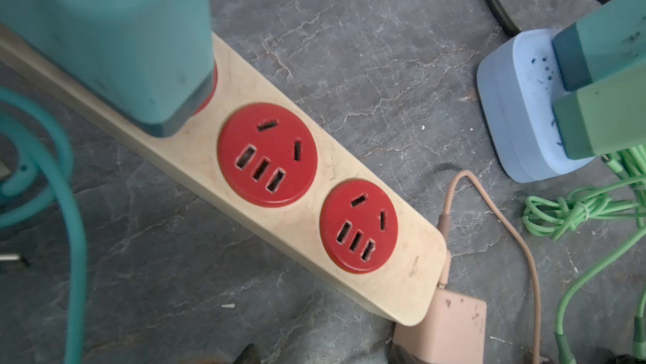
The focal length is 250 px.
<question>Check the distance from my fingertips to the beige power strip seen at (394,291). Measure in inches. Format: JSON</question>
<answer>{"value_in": 1.5}</answer>
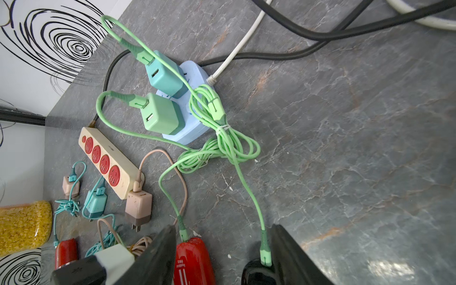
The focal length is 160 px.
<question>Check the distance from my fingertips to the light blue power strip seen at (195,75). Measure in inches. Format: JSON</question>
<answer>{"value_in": 7.5}</answer>
